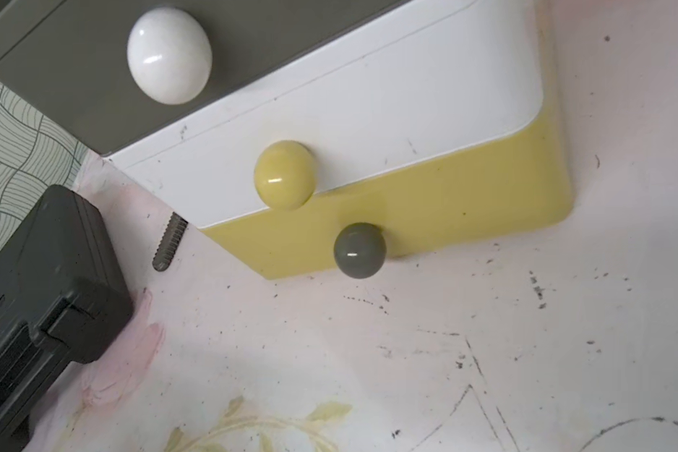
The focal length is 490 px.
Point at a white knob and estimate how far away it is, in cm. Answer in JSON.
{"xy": [168, 44], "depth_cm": 15.8}
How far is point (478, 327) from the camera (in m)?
0.25
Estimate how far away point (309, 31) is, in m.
0.17
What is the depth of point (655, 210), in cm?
22.2
